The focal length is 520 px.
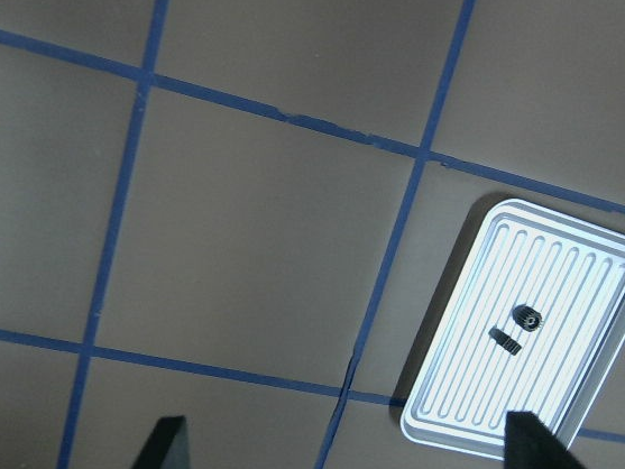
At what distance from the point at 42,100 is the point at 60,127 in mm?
23

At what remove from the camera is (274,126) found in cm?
43.3

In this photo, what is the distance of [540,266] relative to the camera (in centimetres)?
50.5

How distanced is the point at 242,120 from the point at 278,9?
0.297ft

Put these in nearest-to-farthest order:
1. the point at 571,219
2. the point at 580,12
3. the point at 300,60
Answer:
the point at 300,60 < the point at 580,12 < the point at 571,219

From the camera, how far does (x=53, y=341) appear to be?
450 millimetres

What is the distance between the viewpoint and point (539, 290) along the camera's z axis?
0.51m

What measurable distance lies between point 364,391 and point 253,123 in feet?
0.90

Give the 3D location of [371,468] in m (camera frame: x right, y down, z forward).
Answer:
(0.061, 0.240, 0.534)

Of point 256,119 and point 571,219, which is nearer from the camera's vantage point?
point 256,119

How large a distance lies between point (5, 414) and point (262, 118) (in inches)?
13.73

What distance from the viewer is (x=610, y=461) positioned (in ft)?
1.91

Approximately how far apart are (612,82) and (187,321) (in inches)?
17.15

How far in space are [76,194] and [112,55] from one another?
0.375ft

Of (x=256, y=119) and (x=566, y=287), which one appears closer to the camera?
(x=256, y=119)

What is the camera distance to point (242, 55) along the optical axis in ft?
1.36

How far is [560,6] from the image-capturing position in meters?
0.45

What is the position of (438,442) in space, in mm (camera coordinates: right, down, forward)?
(127, 211, 529)

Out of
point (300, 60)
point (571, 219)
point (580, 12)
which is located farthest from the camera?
point (571, 219)

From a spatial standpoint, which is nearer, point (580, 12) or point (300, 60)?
point (300, 60)

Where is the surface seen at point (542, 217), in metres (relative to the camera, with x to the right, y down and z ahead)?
(0.215, -0.016, 0.491)

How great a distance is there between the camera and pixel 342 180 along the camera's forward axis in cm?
45.4

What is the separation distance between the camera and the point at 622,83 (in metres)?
0.47
